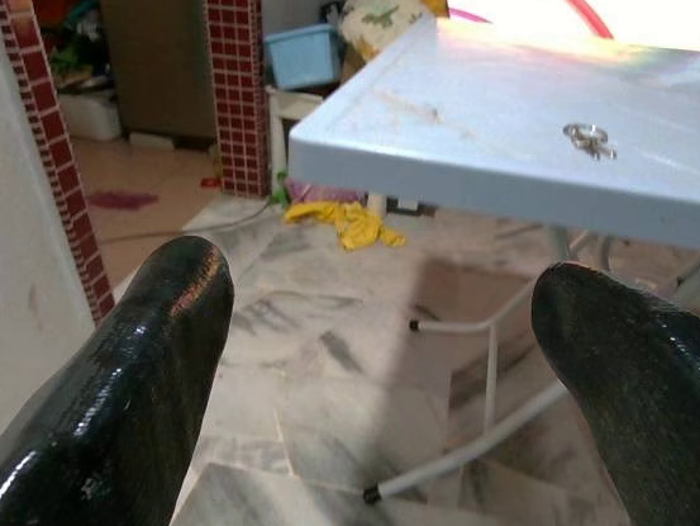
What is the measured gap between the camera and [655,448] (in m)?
0.069

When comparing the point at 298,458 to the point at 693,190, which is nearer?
the point at 693,190

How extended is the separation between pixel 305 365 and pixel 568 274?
1.133 meters

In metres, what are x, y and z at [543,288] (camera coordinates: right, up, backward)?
(0.040, -0.005, -0.106)

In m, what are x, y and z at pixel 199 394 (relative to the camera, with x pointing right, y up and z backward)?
(-0.024, -0.021, -0.084)

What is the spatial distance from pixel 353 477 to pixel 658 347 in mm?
979

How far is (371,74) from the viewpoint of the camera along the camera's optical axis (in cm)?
60.7

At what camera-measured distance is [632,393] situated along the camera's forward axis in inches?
2.92

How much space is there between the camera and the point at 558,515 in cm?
91.3

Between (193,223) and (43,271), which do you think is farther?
(193,223)

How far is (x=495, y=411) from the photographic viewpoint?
3.604 ft

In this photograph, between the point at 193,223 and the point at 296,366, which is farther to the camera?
the point at 193,223

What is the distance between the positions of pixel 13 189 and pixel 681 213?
0.957 meters

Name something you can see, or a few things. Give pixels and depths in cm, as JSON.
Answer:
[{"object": "keys", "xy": [587, 141], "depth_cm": 45.8}]

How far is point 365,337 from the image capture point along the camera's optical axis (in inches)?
50.23

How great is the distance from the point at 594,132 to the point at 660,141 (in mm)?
60

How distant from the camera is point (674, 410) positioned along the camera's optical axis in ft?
0.216

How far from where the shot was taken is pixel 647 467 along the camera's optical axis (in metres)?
0.071
